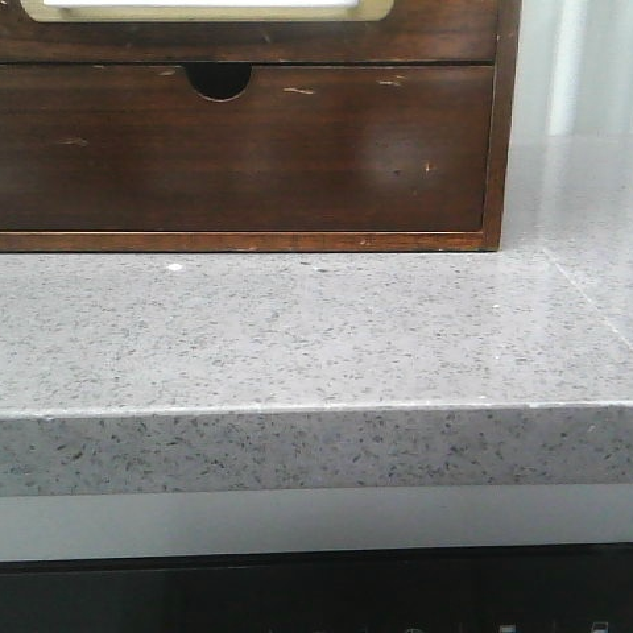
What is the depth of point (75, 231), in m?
0.417
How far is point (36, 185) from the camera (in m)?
0.405
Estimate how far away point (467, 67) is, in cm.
37.7
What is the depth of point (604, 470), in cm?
27.1
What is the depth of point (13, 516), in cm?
29.2
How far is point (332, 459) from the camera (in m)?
0.266
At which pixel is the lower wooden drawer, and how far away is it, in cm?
(38, 149), 39.7 cm
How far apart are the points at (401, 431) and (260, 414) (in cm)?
5.7
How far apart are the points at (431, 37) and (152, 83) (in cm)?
16.5
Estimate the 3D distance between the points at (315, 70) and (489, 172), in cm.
12.1
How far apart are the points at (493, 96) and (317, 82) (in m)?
0.105
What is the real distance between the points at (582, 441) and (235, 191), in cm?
25.3
